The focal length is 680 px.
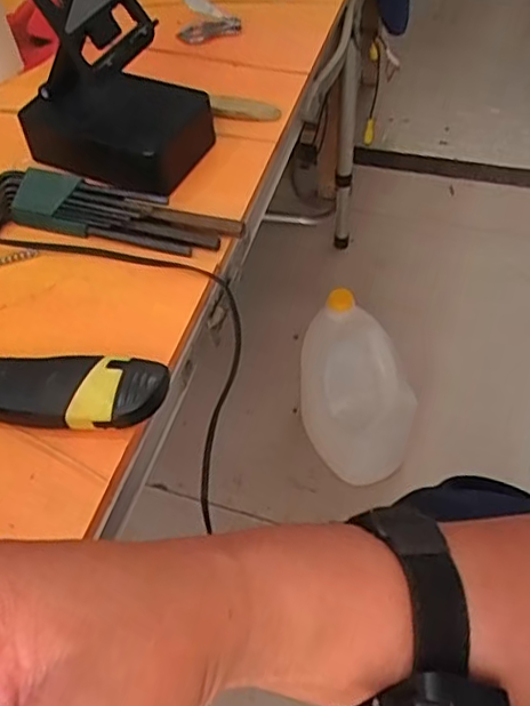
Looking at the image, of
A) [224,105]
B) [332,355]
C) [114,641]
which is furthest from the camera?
[332,355]

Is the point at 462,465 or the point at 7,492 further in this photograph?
the point at 462,465

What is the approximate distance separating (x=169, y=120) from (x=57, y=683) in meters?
0.356

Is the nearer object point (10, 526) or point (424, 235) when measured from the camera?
point (10, 526)

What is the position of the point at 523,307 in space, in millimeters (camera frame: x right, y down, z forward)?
(383, -68, 1028)

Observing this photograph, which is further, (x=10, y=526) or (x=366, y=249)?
(x=366, y=249)

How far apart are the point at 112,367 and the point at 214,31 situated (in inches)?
13.83

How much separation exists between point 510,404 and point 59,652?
85.1 cm

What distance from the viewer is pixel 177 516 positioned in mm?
899

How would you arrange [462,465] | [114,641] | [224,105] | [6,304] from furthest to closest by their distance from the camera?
[462,465] > [224,105] > [6,304] > [114,641]

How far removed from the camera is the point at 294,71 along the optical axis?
1.724 feet

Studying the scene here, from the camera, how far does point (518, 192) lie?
1.179 m

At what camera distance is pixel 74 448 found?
13.22 inches

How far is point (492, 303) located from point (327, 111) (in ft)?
1.260

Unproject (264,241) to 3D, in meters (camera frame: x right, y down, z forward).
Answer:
(-0.001, -0.196, 1.185)

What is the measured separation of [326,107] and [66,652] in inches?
37.51

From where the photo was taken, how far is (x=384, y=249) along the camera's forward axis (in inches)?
45.36

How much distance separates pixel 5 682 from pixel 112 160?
1.094ft

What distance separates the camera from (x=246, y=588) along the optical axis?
21.8cm

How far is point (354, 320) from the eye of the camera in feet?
2.481

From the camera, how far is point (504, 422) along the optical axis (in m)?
0.929

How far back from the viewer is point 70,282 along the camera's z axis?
40.7cm

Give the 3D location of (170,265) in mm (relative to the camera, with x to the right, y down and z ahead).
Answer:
(-57, -53, 409)
